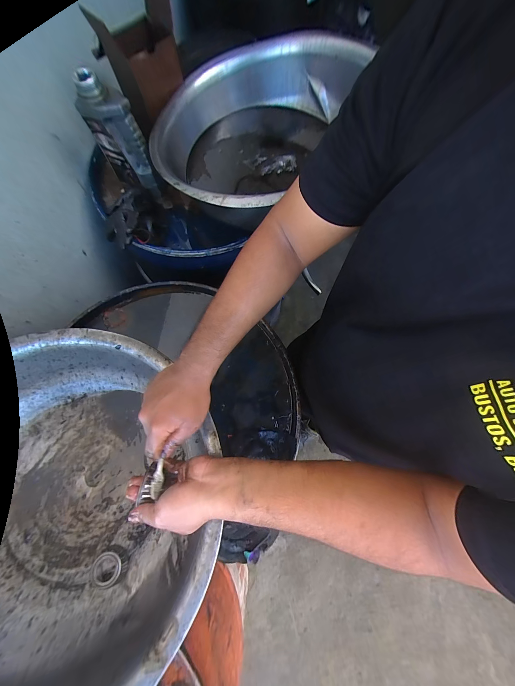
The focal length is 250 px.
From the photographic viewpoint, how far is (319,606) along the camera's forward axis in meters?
1.136

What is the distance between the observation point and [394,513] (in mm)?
245

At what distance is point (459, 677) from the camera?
1039 mm

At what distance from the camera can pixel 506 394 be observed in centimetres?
15.1

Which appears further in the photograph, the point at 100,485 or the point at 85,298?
the point at 85,298

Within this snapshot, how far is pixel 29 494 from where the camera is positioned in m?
0.457

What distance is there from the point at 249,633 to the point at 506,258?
1661mm

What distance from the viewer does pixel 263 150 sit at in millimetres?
624

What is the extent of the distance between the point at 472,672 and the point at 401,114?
1.957 metres

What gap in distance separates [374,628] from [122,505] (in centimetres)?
137.5

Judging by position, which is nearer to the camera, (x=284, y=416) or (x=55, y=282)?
(x=284, y=416)

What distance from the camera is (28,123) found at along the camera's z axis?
539mm

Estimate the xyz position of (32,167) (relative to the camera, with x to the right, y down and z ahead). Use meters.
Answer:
(-0.495, -0.387, 0.546)

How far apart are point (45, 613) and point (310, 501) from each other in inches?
19.58

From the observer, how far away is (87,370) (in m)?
0.505

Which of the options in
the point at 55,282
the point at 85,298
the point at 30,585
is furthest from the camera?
the point at 85,298

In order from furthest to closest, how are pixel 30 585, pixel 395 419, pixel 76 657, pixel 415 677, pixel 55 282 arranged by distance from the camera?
1. pixel 415 677
2. pixel 55 282
3. pixel 30 585
4. pixel 76 657
5. pixel 395 419

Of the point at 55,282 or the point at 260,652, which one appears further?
the point at 260,652

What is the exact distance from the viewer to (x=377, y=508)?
0.822 feet

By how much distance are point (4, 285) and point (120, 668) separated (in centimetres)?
69.3

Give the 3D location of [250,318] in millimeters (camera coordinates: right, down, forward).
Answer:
(-10, -35, 350)

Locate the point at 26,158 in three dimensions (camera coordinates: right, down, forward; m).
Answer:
(-0.495, -0.396, 0.531)

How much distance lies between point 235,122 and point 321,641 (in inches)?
78.28
